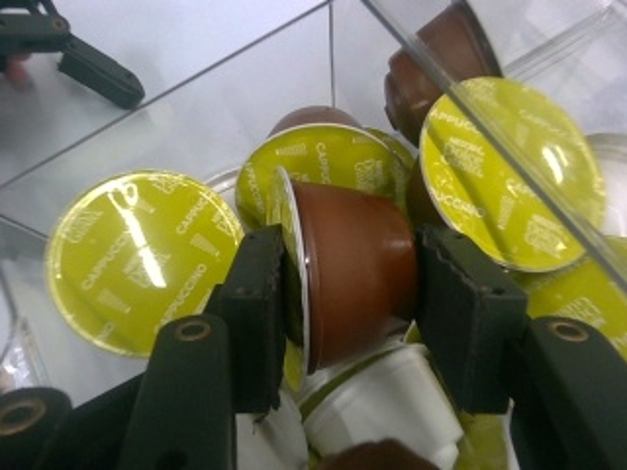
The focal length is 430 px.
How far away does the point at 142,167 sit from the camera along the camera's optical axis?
22.3cm

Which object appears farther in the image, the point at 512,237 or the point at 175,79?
the point at 175,79

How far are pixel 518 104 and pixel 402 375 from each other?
0.083m

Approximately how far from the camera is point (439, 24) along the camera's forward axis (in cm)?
12.9

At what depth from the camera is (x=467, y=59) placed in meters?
0.122

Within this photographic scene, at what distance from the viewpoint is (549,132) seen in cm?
11.2

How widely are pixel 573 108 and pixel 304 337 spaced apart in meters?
0.211

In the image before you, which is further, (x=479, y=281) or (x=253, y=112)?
(x=253, y=112)

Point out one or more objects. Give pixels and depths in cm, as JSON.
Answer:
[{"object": "brown coffee capsule", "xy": [355, 281], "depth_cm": 8.6}]

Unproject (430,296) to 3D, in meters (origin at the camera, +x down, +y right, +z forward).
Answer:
(0.013, 0.025, 0.091)

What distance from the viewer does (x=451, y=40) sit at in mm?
125

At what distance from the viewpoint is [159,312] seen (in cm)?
11.4

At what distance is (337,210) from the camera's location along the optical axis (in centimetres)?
9.1

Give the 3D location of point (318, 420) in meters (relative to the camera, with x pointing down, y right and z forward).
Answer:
(0.054, 0.001, 0.124)

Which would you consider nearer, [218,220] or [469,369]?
[469,369]

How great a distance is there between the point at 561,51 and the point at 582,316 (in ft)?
0.636

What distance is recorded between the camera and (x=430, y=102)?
127 mm

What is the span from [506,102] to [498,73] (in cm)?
1.4
